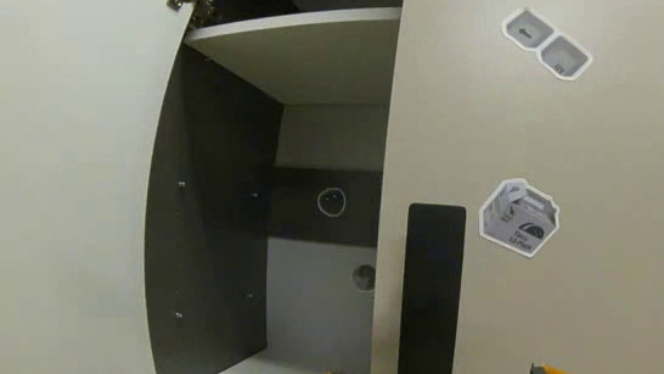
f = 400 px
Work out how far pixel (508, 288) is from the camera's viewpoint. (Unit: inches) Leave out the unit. 7.5
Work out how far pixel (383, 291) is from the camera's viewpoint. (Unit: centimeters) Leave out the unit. 21.3
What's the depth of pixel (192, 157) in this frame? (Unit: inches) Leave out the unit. 16.1
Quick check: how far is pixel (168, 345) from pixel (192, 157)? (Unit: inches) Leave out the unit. 9.0
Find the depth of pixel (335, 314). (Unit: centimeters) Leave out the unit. 52.7
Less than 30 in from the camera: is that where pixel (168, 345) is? Yes.
